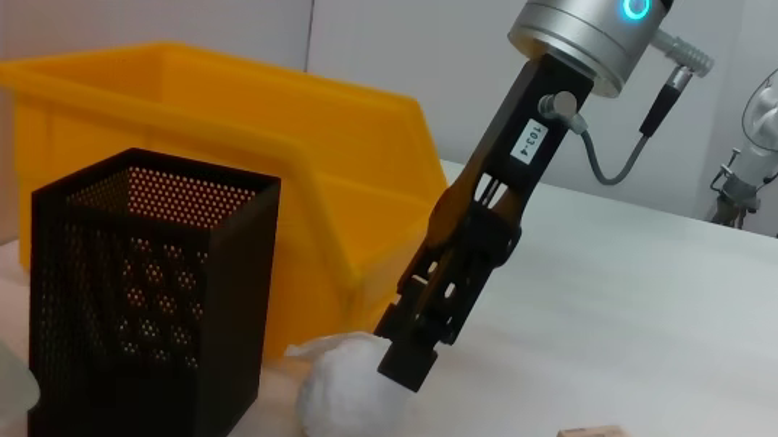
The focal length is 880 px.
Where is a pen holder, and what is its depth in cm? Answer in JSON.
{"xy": [145, 307], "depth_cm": 33.6}
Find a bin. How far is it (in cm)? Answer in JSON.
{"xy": [218, 133], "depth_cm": 42.1}
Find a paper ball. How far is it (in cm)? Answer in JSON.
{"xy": [345, 404], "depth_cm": 36.6}
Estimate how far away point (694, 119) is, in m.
0.818
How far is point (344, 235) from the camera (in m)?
0.548
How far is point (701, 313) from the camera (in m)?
0.593
